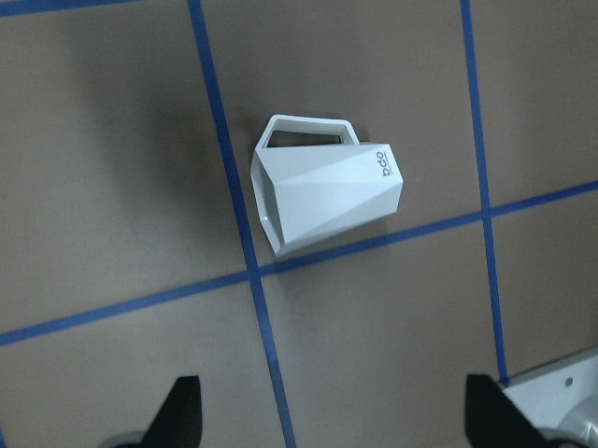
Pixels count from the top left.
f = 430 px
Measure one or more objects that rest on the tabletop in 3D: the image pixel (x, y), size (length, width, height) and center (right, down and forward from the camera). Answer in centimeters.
1. white plastic holder: [305, 196], [10.7, 9.9, 7.7], [1.9, -4.1, 34.4] cm

